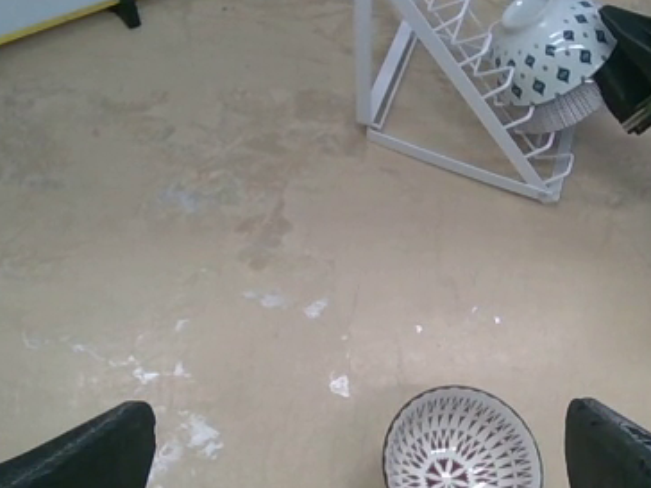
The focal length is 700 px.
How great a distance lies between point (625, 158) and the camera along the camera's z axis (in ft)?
2.328

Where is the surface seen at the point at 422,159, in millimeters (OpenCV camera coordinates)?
(95, -80, 673)

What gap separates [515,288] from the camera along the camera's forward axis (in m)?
0.610

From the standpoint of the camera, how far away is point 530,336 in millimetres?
586

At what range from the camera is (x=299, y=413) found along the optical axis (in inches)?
20.77

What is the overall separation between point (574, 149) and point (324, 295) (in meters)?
0.320

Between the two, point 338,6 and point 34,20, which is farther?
point 338,6

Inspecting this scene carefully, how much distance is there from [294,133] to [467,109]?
183 mm

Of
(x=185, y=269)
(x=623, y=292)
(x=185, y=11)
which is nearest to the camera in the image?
(x=185, y=269)

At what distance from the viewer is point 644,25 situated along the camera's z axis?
1.818ft

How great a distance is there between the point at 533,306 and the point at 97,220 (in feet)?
1.242

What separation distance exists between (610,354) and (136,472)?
0.534 metres

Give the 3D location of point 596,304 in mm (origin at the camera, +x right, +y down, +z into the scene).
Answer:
(247, 55, 611)

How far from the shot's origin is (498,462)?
49.6 centimetres

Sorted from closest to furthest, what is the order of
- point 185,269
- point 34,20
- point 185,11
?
point 185,269 → point 34,20 → point 185,11

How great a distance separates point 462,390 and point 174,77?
407 mm

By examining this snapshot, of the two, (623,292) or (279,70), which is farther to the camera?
(279,70)

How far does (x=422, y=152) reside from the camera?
0.669 m

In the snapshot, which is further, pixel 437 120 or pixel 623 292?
pixel 437 120

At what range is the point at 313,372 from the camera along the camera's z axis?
54.7 cm

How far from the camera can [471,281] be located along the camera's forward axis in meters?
0.608

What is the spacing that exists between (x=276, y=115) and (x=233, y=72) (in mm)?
65

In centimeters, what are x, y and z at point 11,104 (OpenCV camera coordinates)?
(-27.3, -12.1, 64.8)
